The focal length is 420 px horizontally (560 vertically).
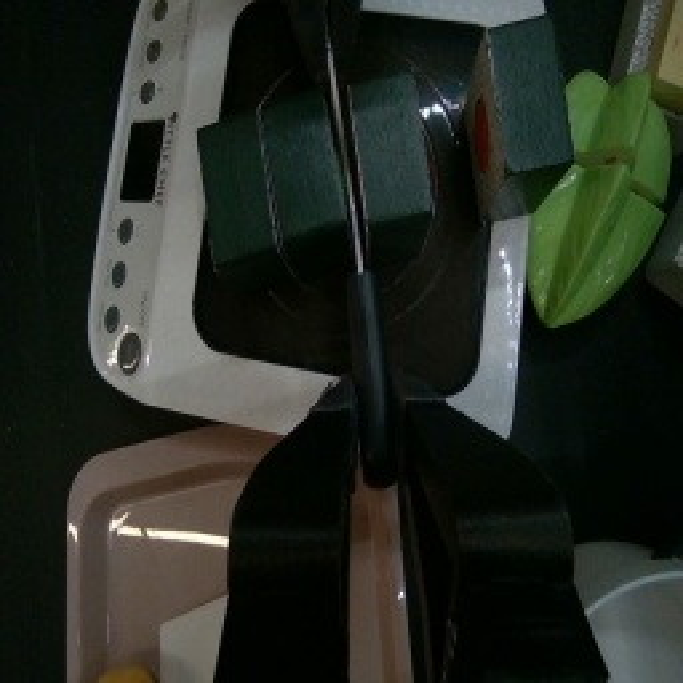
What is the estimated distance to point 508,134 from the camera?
0.125m

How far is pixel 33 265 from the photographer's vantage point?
20.4 centimetres

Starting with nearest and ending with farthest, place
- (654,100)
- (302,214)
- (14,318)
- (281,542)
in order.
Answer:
(281,542) < (302,214) < (654,100) < (14,318)

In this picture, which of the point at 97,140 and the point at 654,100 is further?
the point at 97,140

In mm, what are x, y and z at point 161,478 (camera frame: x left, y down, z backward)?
(80, 46, -183)

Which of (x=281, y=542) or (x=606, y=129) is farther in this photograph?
(x=606, y=129)

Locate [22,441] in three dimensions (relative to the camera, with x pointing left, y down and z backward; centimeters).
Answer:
(15.1, 3.6, -19.5)

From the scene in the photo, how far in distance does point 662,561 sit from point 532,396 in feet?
0.214

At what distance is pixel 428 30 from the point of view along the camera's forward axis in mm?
164

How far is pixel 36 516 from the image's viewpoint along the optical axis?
19.1 centimetres

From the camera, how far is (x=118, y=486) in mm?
183

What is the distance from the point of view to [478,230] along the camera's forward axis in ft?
0.519

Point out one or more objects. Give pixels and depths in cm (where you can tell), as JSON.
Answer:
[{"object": "knife", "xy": [356, 321]}, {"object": "roll", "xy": [270, 174], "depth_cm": 12.8}]

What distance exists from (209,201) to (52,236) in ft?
0.419

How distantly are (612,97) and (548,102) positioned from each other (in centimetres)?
5.0

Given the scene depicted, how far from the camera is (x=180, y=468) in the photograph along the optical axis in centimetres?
18.1

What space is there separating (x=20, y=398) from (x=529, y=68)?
0.237 m

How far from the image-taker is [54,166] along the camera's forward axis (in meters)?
0.208
